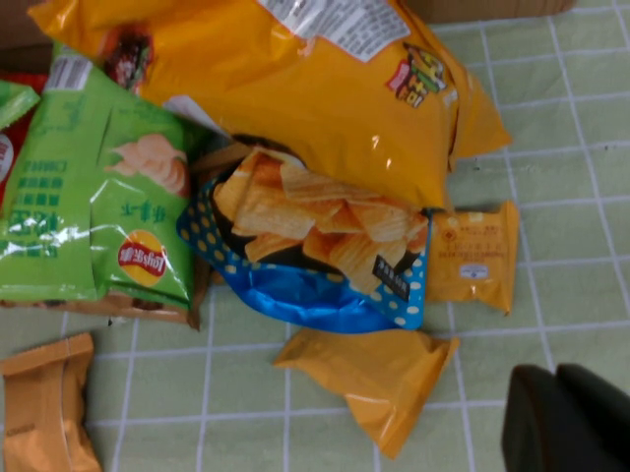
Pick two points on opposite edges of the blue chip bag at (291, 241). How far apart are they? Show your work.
Real span: about 13.2 cm
Edge pixels: (193, 200), (423, 296)
Span in pixels = sqrt((423 - 193)^2 + (296 - 200)^2) = 249 px
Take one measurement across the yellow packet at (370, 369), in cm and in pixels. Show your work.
Real span: about 8.1 cm
Edge pixels: (300, 330), (426, 400)
Span in pixels = sqrt((426 - 300)^2 + (400 - 330)^2) = 144 px
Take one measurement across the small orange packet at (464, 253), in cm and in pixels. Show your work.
Real span: about 4.8 cm
Edge pixels: (429, 250), (515, 258)
Span in pixels = sqrt((515 - 429)^2 + (258 - 250)^2) = 86 px
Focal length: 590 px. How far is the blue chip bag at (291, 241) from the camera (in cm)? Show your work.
Depth = focal length * real span / span in pixels = 590 * 13.2 / 249 = 31.3 cm
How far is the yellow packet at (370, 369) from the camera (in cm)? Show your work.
Depth = focal length * real span / span in pixels = 590 * 8.1 / 144 = 33.2 cm
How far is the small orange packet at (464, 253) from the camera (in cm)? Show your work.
Depth = focal length * real span / span in pixels = 590 * 4.8 / 86 = 32.9 cm
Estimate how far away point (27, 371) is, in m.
0.344
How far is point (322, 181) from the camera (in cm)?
31.5
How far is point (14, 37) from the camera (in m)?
0.429
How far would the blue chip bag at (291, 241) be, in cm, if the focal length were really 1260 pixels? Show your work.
Depth = focal length * real span / span in pixels = 1260 * 13.2 / 249 = 66.8 cm
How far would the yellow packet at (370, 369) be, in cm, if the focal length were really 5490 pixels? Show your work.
Depth = focal length * real span / span in pixels = 5490 * 8.1 / 144 = 308.8 cm
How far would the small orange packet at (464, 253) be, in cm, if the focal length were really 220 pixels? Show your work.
Depth = focal length * real span / span in pixels = 220 * 4.8 / 86 = 12.3 cm
